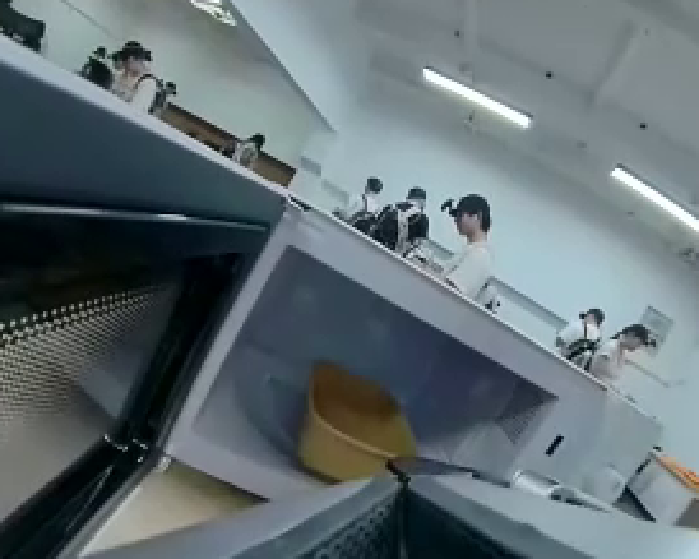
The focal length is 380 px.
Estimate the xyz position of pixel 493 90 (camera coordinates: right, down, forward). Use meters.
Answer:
(1.542, -2.096, 3.809)

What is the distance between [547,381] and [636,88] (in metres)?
3.629

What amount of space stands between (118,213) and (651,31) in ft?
11.048

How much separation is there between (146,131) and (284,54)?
13.156ft

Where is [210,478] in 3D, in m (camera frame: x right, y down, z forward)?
(-0.126, 0.175, 0.313)

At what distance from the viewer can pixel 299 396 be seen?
43.0 centimetres

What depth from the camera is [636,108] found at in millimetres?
2791

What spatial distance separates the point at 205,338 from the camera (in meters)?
0.239

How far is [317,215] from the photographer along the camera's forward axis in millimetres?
269

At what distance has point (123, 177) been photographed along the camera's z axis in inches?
3.41

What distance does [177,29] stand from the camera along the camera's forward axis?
444.3 cm

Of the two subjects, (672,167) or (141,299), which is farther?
(672,167)

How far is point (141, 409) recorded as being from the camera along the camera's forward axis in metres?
0.225

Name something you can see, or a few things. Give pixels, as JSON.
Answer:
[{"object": "container", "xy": [348, 422]}]

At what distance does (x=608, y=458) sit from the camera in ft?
0.997

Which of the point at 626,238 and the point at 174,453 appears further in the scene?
the point at 626,238

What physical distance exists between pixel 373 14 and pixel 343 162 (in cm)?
180.0

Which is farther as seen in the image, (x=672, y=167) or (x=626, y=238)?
(x=626, y=238)
